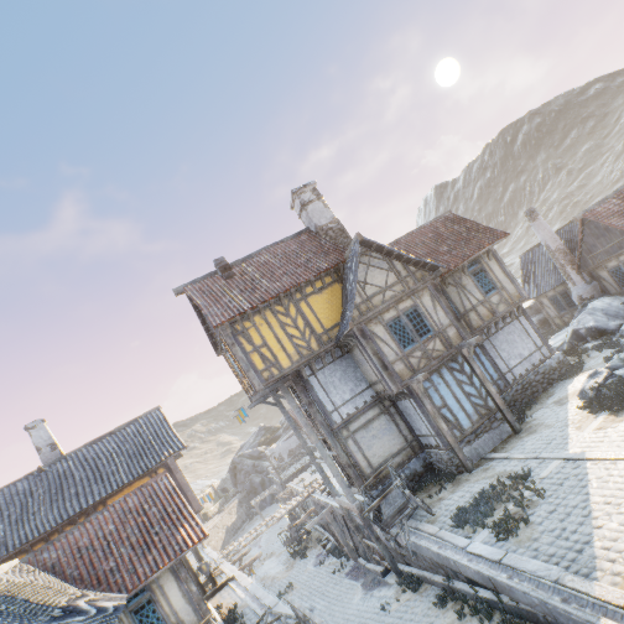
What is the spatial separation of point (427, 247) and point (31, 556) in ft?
68.1

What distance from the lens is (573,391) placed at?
1516 cm

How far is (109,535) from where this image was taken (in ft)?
50.0

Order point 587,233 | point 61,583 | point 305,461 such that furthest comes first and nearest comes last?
1. point 305,461
2. point 587,233
3. point 61,583

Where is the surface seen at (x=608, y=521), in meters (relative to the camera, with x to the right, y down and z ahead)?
(6.20, 4.38, 7.54)

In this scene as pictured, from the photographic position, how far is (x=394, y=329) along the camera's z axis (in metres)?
15.6

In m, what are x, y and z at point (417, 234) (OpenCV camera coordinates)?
(5.56, -3.97, 20.47)

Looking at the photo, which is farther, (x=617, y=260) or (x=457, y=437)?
(x=617, y=260)

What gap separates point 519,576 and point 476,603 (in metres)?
2.45

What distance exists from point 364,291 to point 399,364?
3236mm

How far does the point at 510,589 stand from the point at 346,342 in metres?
10.5

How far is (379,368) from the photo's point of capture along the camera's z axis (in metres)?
15.3

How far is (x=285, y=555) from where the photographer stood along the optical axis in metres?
29.2

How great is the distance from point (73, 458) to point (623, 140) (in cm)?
9772

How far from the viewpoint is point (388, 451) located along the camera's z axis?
16.4 meters

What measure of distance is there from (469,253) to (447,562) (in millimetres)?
13068

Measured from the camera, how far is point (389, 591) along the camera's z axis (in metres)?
14.6

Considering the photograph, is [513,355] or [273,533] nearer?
[513,355]

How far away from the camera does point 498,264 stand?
1855 cm

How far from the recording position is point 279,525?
3890 centimetres

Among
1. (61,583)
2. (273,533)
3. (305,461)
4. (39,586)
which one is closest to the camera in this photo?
(39,586)

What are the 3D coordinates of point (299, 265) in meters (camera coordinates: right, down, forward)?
(-0.51, -2.07, 18.28)

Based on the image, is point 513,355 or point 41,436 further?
point 41,436
